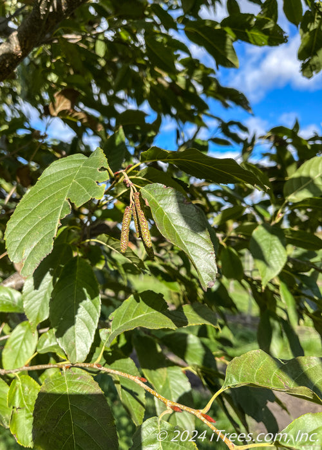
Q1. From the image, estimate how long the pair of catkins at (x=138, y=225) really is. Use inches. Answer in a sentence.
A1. The longest visible dimension of the pair of catkins at (x=138, y=225) is 1.5 inches.

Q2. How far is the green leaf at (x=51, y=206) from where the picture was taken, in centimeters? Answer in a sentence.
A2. Along the camera's viewing axis, the green leaf at (x=51, y=206) is 21.3 centimeters out.

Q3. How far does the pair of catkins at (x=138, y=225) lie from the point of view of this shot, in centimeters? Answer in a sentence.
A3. The estimated depth of the pair of catkins at (x=138, y=225) from the camera is 24.1 centimeters.

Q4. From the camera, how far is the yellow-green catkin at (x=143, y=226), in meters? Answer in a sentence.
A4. The z-distance from the camera to the yellow-green catkin at (x=143, y=226) is 0.237 meters.

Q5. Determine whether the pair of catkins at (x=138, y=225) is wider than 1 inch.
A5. No.

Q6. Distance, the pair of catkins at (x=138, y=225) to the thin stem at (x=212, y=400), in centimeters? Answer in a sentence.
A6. Taking depth into account, the pair of catkins at (x=138, y=225) and the thin stem at (x=212, y=400) are 10.5 centimeters apart.

